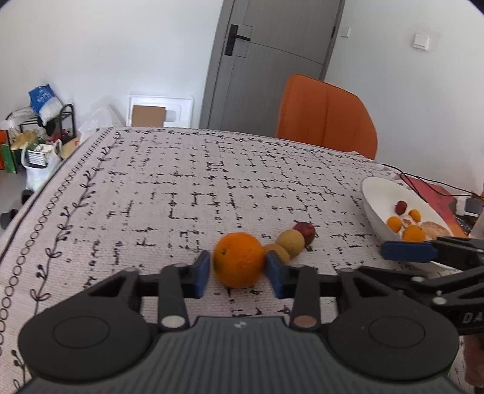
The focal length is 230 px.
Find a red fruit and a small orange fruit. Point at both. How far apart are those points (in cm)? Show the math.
Red fruit: pixel (306, 229), depth ~ 21.5 cm
Small orange fruit: pixel (239, 256), depth ~ 14.5 cm
Difference across the image ~ 6.7 cm
Depth difference = 21.5 - 14.5 = 7.0 cm
Total distance = sqrt(difference across the image**2 + depth difference**2) = sqrt(6.7**2 + 7.0**2) = 9.7 cm
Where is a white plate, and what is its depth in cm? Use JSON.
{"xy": [382, 193], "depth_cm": 32.4}
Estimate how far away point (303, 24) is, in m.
1.226
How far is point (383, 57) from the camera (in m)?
0.920
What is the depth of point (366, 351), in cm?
4.2
